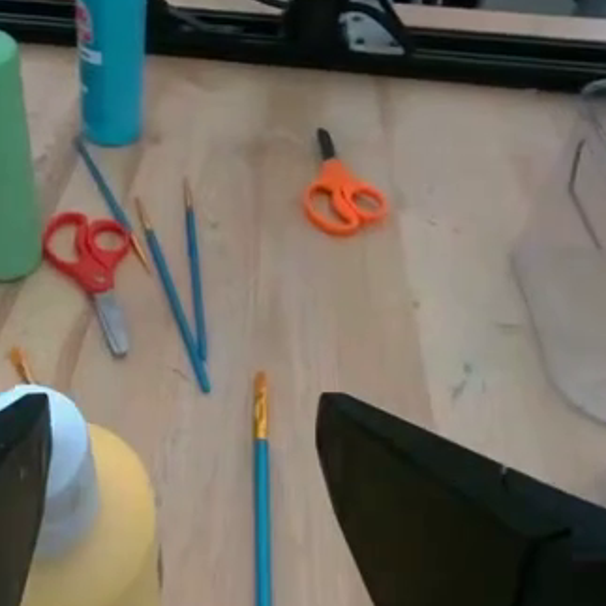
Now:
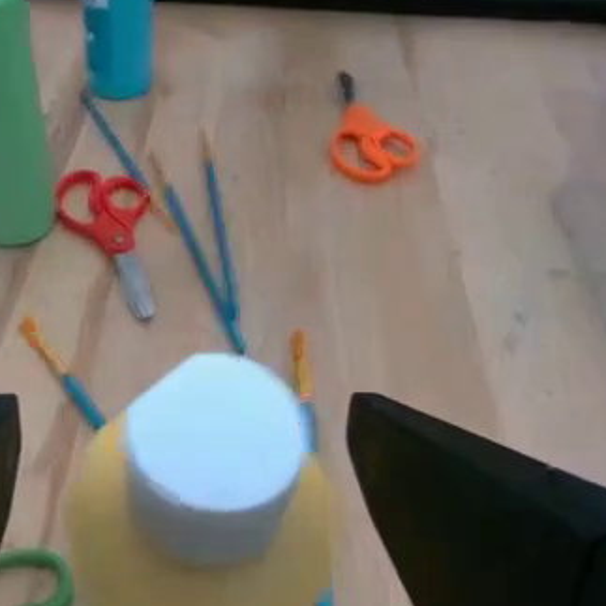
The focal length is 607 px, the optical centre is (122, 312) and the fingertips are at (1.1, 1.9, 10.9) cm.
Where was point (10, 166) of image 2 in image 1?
[0, 208]
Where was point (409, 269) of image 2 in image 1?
[369, 317]
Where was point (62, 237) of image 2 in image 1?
[48, 274]
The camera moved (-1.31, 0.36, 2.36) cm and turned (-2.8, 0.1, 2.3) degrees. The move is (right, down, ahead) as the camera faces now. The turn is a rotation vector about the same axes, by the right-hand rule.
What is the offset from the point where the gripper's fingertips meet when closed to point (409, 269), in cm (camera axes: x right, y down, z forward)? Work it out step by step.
Match in image 1: (369, 317)
Lens distortion: small
Corrected for the turn = (369, 317) rotated by (2.8, -0.1, -2.3) degrees = (367, 277)
Parallax in x = 367 - 409 = -42 px
Pixels from centre = 367 - 122 = 245 px
Depth = (focal length * move right - pixels from centre * move ahead) / parallax = (607 * (-1.31) - 245 * 2.36) / (-42) = (-795.17 - 578.2) / (-42) = -1373.37 / (-42) = 32.7 cm
Right of the camera ~ 15.6 cm
Down from the camera ~ -2.3 cm
From the fingertips = (right, down, depth) - fingertips = (15.6, -2.3, 32.7) - (1.1, 1.9, 10.9) = (14.5, -4.2, 21.8) cm
Would closing now pinch that exact spot? no
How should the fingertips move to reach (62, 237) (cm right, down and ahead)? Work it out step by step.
Match in image 1: (48, 274)
Lens distortion: small
Corrected for the turn = (48, 274) rotated by (2.8, -0.1, -2.3) degrees = (45, 247)
Parallax in x = 45 - 62 = -17 px
Pixels from centre = 45 - 122 = -77 px
Depth = (focal length * move right - pixels from centre * move ahead) / parallax = (607 * (-1.31) - (-77) * 2.36) / (-17) = (-795.17 - (-181.72)) / (-17) = -613.45 / (-17) = 36.1 cm
Right of the camera = (x - centre x) * depth / focal length = (62 - 122) * 36.1 / 607 = -3.6 cm
Down from the camera = (y - centre y) * depth / focal length = (237 - 312) * 36.1 / 607 = -4.5 cm
From the fingertips = (right, down, depth) - fingertips = (-3.6, -4.5, 36.1) - (1.1, 1.9, 10.9) = (-4.7, -6.4, 25.2) cm
Would closing now pinch that exact spot? no
